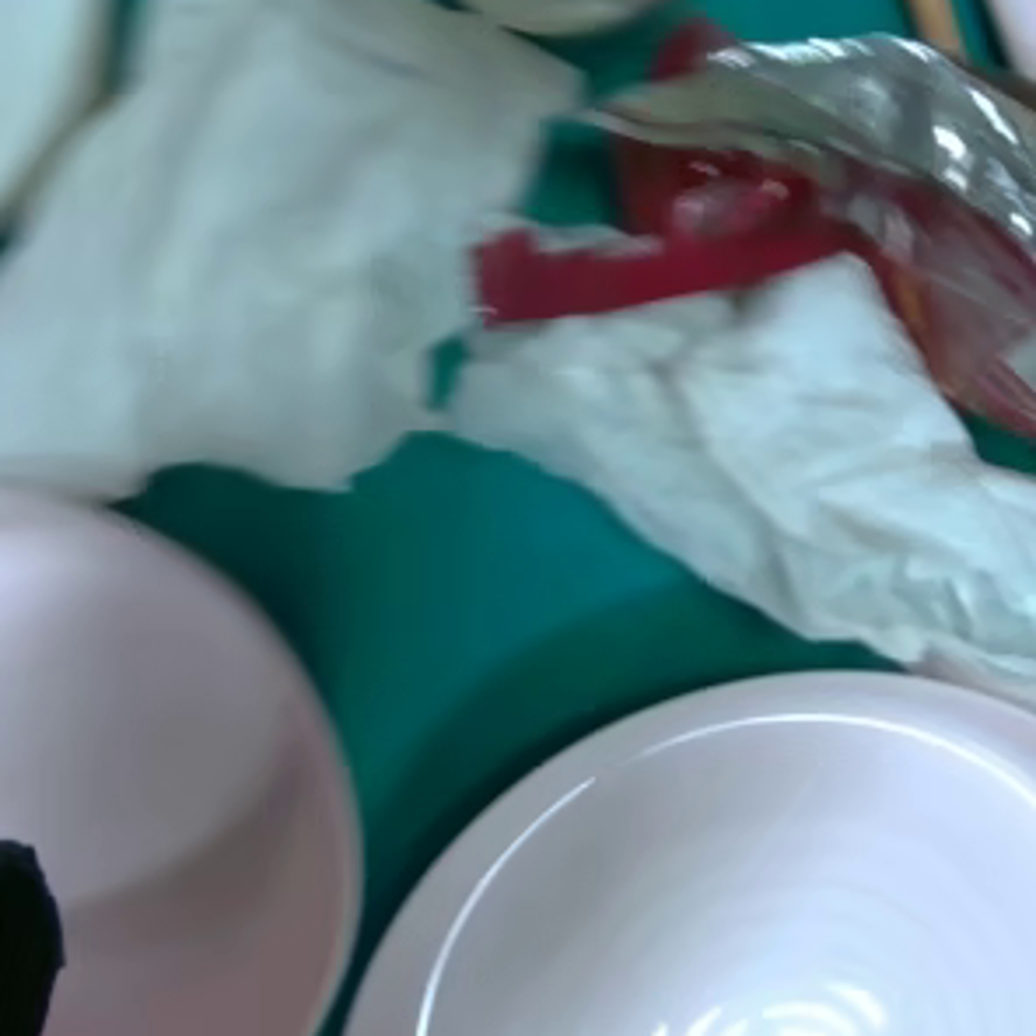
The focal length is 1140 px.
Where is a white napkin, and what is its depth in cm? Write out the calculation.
Location: (225, 292)
Edge pixels: (49, 178), (429, 349)
Size in pixels = √((429 - 49)² + (349 - 178)²) = 417 px
True size ≈ 6.4 cm
Depth = focal length × true size / size in pixels = 1140 × 6.4 / 417 = 17.5 cm
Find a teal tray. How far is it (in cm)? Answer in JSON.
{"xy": [491, 621], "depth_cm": 22.4}
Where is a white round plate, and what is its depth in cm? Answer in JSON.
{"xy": [771, 922], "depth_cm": 23.6}
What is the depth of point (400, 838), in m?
0.228
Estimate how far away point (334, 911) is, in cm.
19.1
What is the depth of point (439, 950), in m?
0.220
